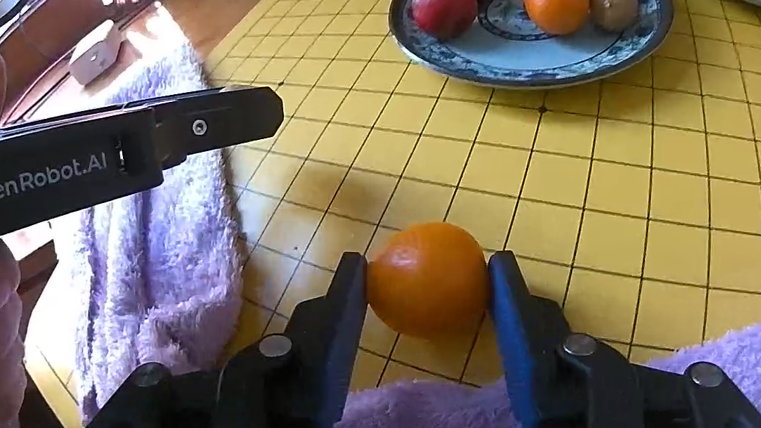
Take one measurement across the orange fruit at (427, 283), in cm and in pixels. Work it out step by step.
True size ≈ 3.1 cm
Edge pixels: (416, 225), (437, 335)
Size in the image = √((437 − 416)² + (335 − 225)²) = 112 px
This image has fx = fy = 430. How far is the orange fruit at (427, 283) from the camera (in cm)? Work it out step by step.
Depth = focal length × true size / size in the image = 430 × 3.1 / 112 = 11.9 cm
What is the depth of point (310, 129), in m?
0.20
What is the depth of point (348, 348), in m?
0.09
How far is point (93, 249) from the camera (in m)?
0.16
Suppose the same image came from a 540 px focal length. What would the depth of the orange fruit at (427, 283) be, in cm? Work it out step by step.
Depth = focal length × true size / size in the image = 540 × 3.1 / 112 = 14.9 cm
